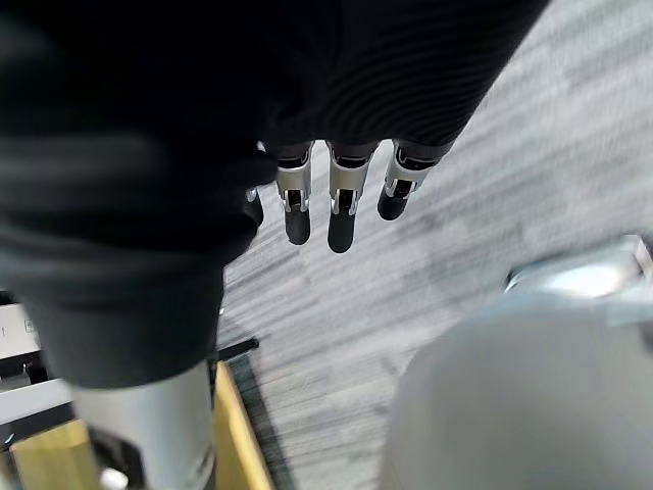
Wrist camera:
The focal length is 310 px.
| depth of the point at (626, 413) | 11.9 centimetres |
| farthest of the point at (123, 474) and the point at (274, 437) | the point at (274, 437) |
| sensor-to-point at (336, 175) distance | 14.1 centimetres |
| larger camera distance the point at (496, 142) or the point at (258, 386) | the point at (258, 386) |
